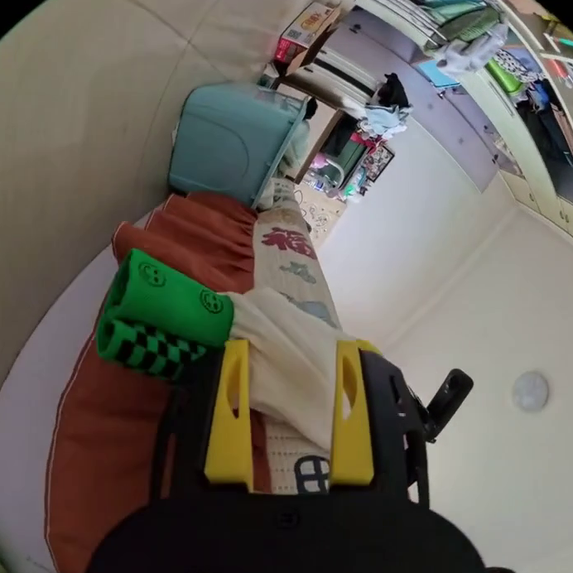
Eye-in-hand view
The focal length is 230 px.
Question: How far away does the surface at (437, 310) sit from the point where this was shot, in cm? Digits only.
Answer: 258

Question: Which is nearer to the camera, would you say: the surface at (373, 254) or the surface at (209, 421)?
Answer: surface at (209, 421)

Question: How much further away from here is the surface at (462, 272) than the surface at (265, 155), in cm? Digits only.
Answer: 189

Question: Find the distance between the surface at (442, 332) and the camera. Answer in cm. Digits only.
Answer: 239

Question: How far off is the surface at (450, 228) from whoever took this picture, in cm? Digits only.
Answer: 227

